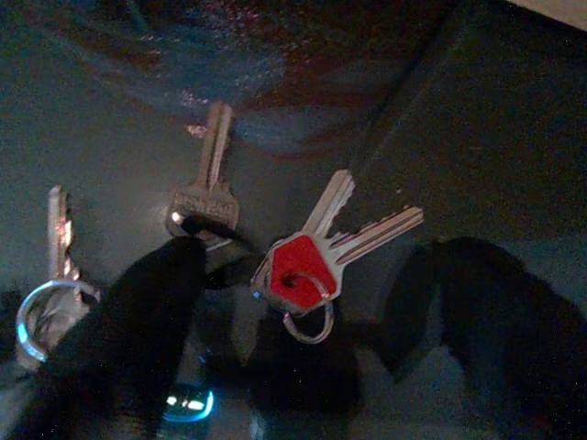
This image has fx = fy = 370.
- I need the actual distance from the spot at (388, 377) to the spot at (51, 313), not the on-screen one. Measure in inches.
- roughly 4.0 inches
- How much distance separates the camera from the spot at (312, 415) in inches?
- roughly 4.2 inches
- How far is the spot at (365, 188) from where the picture was taken in inches?
- roughly 4.5 inches
